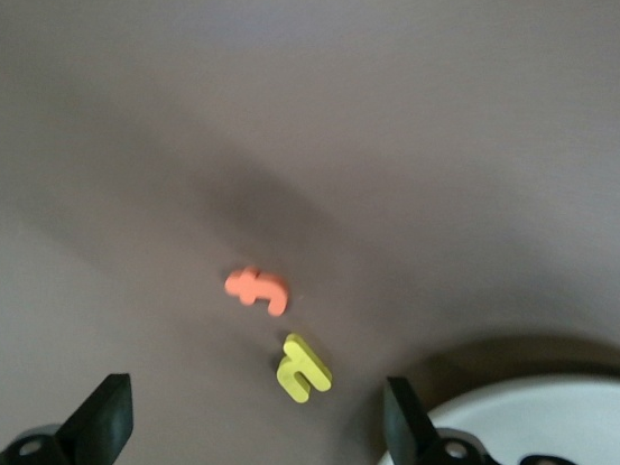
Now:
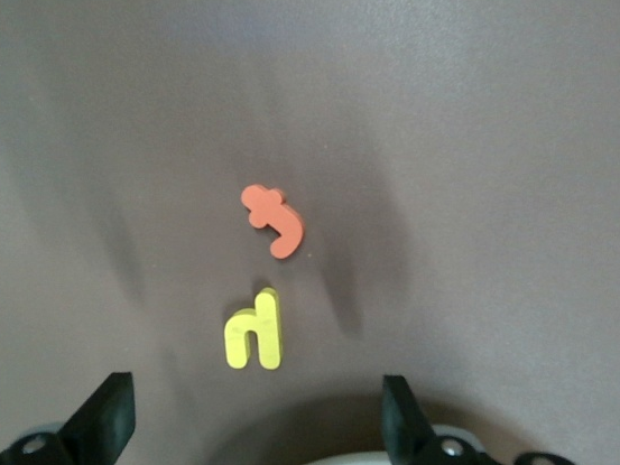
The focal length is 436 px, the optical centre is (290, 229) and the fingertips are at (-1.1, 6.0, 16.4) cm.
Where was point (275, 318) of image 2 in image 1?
[306, 355]
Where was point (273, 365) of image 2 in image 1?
[327, 387]
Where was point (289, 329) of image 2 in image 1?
[323, 353]
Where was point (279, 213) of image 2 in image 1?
[260, 285]
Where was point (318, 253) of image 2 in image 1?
[308, 292]
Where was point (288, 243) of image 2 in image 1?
[280, 301]
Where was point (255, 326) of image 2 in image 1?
[297, 367]
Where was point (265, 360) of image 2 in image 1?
[319, 386]
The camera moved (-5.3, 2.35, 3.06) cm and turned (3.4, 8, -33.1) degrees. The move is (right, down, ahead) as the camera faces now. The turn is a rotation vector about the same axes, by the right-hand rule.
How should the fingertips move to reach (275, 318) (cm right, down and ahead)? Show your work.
In image 1: (306, 355)
Lens distortion: small
With the camera's turn undone = (306, 355) rotated by (-3.4, -8, 33.1) degrees = (166, 355)
Disparity in x = 166 - 275 = -109 px
Pixels from centre = 166 - 290 = -124 px
Depth = (focal length × move right - pixels from centre × move ahead) / disparity = (436 × (-5.3) - (-124) × 3.06) / (-109) = (-2310.8 - (-379.44)) / (-109) = -1931.36 / (-109) = 17.7 cm
Right of the camera = (x - centre x) × depth / focal length = (275 - 290) × 17.7 / 436 = -0.6 cm
Down from the camera = (y - centre y) × depth / focal length = (318 - 229) × 17.7 / 436 = 3.6 cm
From the fingertips = (right, down, depth) - fingertips = (-0.6, 3.6, 17.7) - (-1.1, 6.0, 16.4) = (0.5, -2.4, 1.3) cm
Between the fingers? no
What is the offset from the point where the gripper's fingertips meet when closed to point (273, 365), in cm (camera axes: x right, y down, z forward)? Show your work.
In image 1: (327, 387)
Lens distortion: small
With the camera's turn undone = (327, 387) rotated by (-3.4, -8, 33.1) degrees = (166, 395)
Disparity in x = 166 - 273 = -107 px
Pixels from centre = 166 - 290 = -124 px
Depth = (focal length × move right - pixels from centre × move ahead) / disparity = (436 × (-5.3) - (-124) × 3.06) / (-107) = (-2310.8 - (-379.44)) / (-107) = -1931.36 / (-107) = 18.1 cm
Right of the camera = (x - centre x) × depth / focal length = (273 - 290) × 18.1 / 436 = -0.7 cm
Down from the camera = (y - centre y) × depth / focal length = (365 - 229) × 18.1 / 436 = 5.6 cm
From the fingertips = (right, down, depth) - fingertips = (-0.7, 5.6, 18.1) - (-1.1, 6.0, 16.4) = (0.4, -0.4, 1.7) cm
Between the fingers? no
